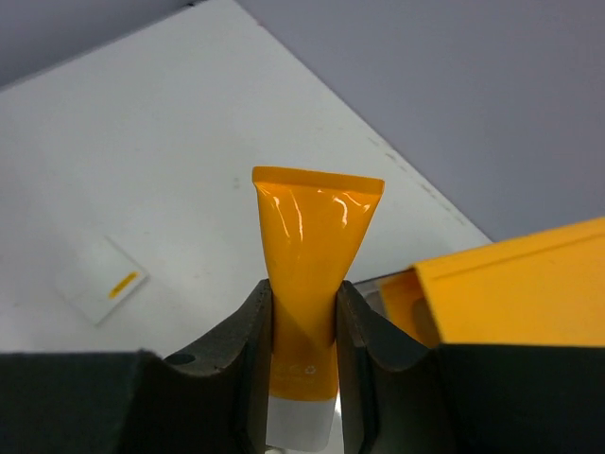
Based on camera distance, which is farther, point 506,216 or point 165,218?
point 506,216

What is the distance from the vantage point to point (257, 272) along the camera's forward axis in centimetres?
47.8

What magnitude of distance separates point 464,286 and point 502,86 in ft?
0.94

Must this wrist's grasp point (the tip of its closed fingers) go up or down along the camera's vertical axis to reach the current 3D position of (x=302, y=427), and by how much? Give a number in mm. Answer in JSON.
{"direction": "down", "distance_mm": 48}

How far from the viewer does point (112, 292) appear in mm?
422

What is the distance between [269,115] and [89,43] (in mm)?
303

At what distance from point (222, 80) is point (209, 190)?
0.631 feet

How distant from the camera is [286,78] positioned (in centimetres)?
60.5

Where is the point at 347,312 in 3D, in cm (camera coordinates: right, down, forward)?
(1.1, 2.3, 10.4)

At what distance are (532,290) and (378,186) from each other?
0.23 meters

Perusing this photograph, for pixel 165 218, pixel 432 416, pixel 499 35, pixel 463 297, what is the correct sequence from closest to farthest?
pixel 432 416 → pixel 463 297 → pixel 499 35 → pixel 165 218

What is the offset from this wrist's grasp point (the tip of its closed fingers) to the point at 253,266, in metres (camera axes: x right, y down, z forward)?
(-0.067, 0.024, 0.331)

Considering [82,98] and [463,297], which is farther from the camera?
[82,98]

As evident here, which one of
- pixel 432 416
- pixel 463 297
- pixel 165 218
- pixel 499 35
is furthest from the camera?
pixel 165 218

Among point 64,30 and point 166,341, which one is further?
point 64,30

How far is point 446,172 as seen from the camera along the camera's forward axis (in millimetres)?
565

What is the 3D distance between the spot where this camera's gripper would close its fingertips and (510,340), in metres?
0.20

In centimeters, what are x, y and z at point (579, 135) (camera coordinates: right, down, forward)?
(30.2, -10.4, 40.9)

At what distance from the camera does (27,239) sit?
0.43 meters

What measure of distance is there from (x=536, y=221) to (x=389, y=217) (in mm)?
199

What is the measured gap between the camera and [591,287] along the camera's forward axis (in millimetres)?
299

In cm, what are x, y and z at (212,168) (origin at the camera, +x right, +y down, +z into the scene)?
(-13.2, -8.5, 51.8)

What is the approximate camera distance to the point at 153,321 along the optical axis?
0.43 m

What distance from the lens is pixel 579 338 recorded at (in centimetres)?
27.8

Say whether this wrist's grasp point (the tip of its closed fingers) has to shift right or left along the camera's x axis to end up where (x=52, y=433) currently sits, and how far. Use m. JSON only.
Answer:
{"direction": "left", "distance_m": 0.019}

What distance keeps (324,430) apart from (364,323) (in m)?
0.07

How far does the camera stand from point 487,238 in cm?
57.5
